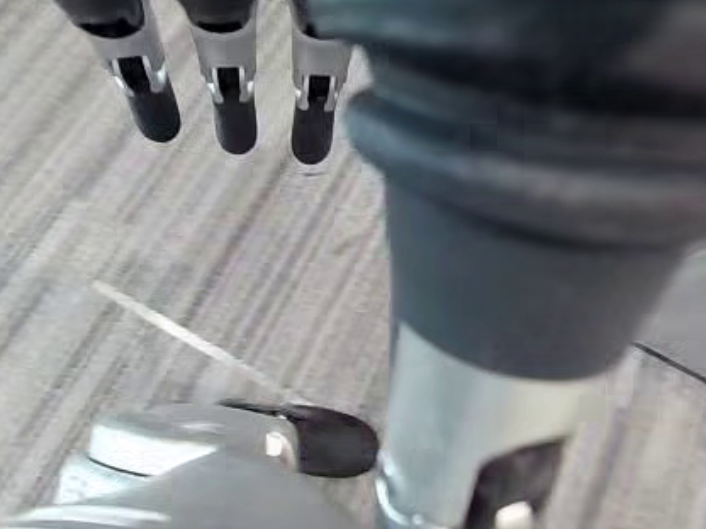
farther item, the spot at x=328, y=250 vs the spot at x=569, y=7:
spot at x=328, y=250
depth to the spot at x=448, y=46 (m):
0.065
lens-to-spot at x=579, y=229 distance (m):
0.075
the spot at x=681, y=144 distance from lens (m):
0.071
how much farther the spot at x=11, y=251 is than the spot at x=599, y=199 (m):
0.475
